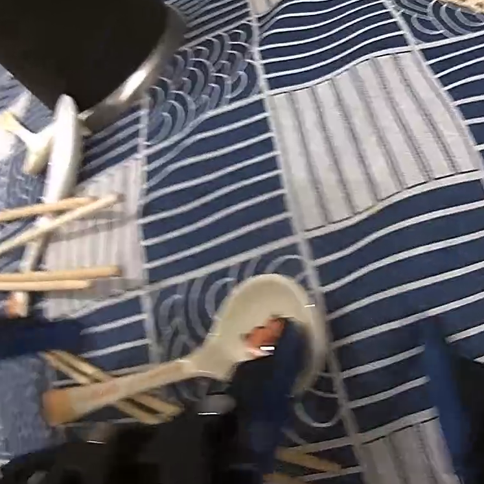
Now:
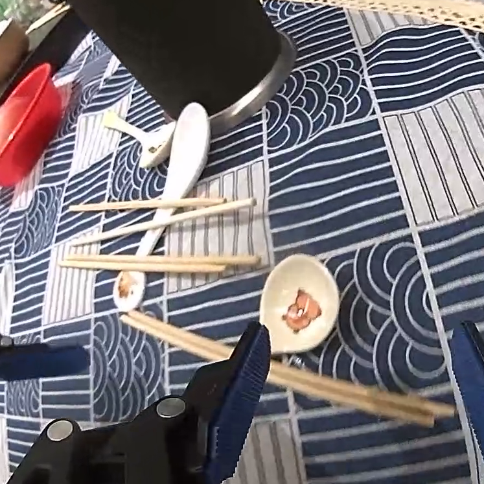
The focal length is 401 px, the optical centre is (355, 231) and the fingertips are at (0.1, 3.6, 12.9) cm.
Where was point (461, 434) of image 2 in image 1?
out of view
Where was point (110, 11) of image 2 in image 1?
out of view
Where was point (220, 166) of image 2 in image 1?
[97, 167]
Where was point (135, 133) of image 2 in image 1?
[25, 136]
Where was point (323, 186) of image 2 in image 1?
[200, 185]
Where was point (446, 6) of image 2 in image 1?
out of view
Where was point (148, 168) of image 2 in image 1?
[33, 175]
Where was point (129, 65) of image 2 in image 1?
[2, 57]
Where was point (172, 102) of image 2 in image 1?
[47, 95]
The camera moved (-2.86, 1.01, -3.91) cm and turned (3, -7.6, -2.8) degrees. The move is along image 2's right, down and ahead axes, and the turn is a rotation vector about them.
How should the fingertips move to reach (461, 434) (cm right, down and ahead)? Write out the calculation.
In image 1: out of view, so can't triangulate
Depth by eye ≈ 14.3 cm
Right of the camera ≈ 4.3 cm
Down from the camera ≈ 8.2 cm
Offset = (right, down, depth) - fingertips = (4.3, 8.2, 14.3) - (0.1, 3.6, 12.9) = (4.2, 4.6, 1.4) cm
Between the fingers? no
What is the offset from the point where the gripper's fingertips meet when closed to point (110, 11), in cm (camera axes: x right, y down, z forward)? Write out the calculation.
In image 1: out of view, so can't triangulate
Depth by eye ≈ 17.0 cm
Right of the camera ≈ -13.9 cm
Down from the camera ≈ -12.5 cm
Offset = (right, down, depth) - fingertips = (-13.9, -12.5, 17.0) - (0.1, 3.6, 12.9) = (-14.0, -16.1, 4.1) cm
Between the fingers? no
